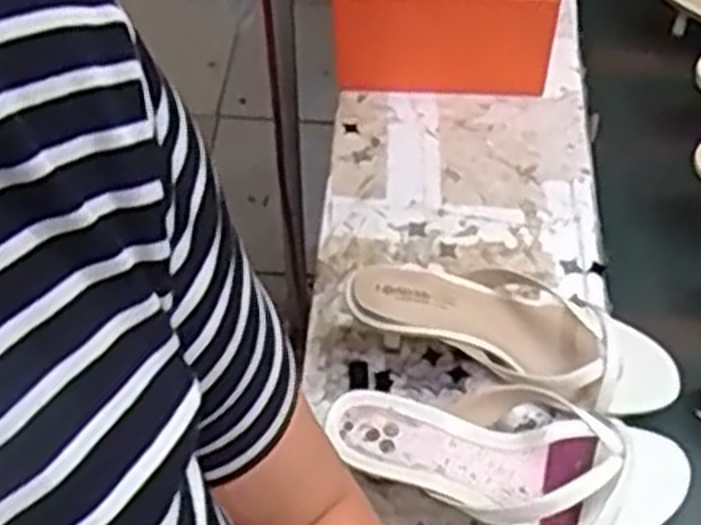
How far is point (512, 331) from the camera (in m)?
0.687
